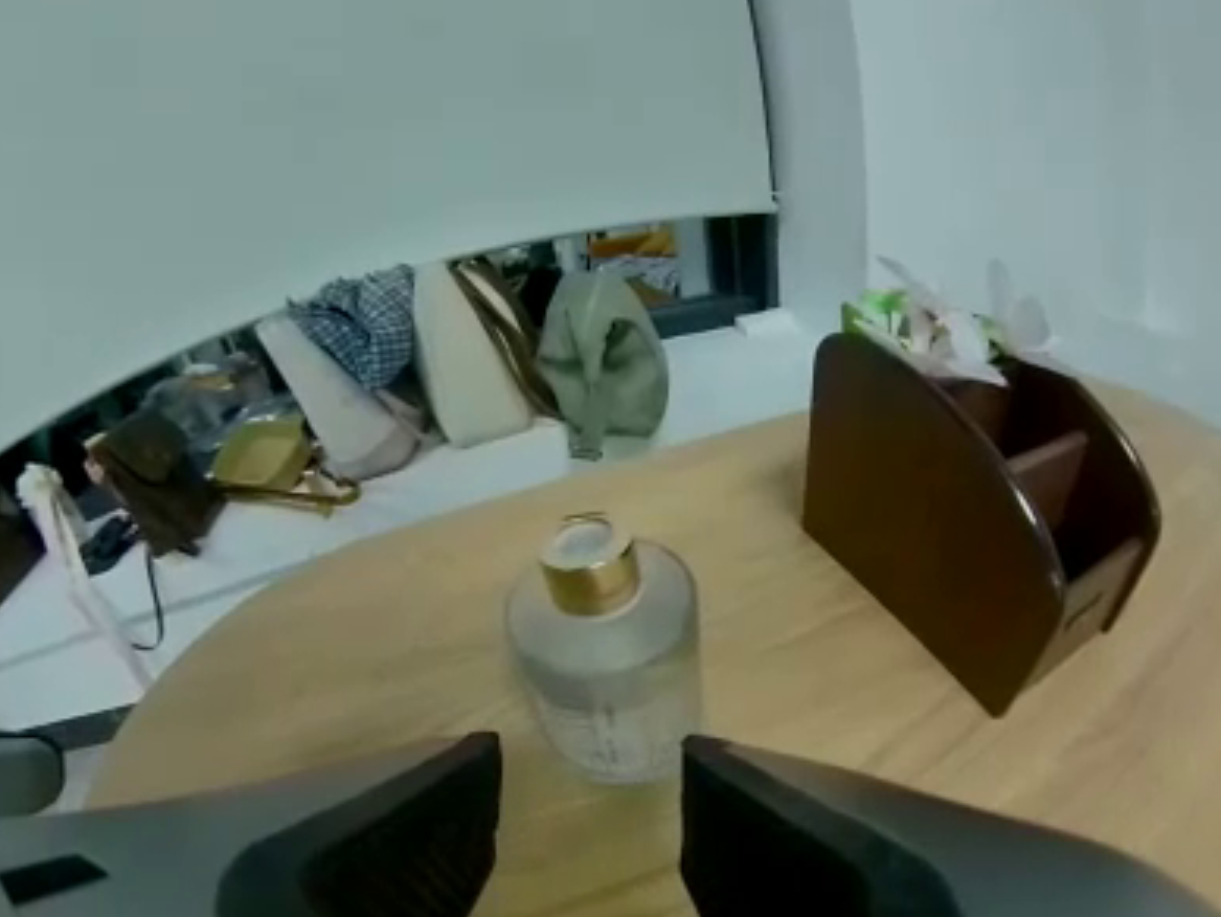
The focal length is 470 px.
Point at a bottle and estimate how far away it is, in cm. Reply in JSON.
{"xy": [604, 654], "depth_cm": 13.4}
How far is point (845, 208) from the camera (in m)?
0.663
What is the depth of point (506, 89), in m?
0.593
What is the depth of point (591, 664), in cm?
13.4
